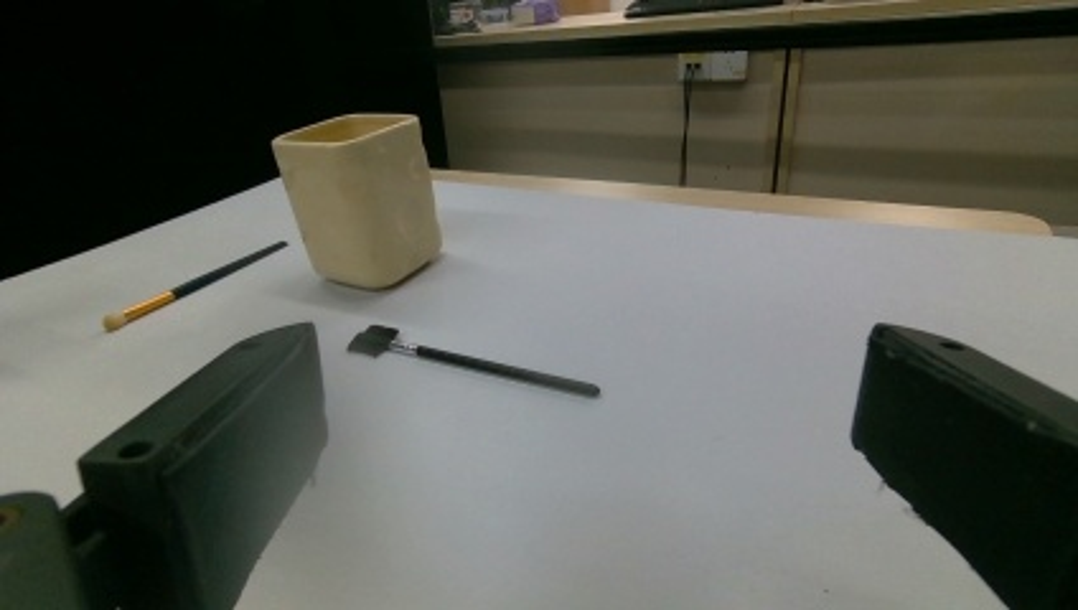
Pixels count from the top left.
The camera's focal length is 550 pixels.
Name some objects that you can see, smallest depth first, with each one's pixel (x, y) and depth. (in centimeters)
- makeup brush: [375, 341]; 34.0 cm
- beige square cup: [357, 186]; 35.9 cm
- makeup brush: [113, 321]; 39.4 cm
- white power outlet: [720, 64]; 137.5 cm

